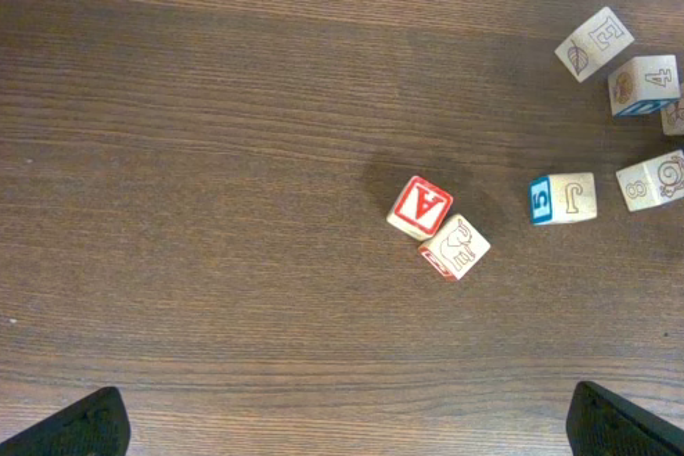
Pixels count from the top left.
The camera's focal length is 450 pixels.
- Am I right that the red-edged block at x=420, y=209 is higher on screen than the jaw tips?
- Yes.
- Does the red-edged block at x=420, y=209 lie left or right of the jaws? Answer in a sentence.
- To center on the red-edged block at x=420, y=209, the arm must translate right.
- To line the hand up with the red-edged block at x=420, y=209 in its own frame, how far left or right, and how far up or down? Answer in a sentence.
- The sideways and vertical offset from the gripper's axis to the red-edged block at x=420, y=209 is 44 mm to the right and 30 mm down.
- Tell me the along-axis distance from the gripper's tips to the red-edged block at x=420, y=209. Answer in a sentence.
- Moving straight along its axis, the tool tip reaches the level of the red-edged block at x=420, y=209 after 198 mm.
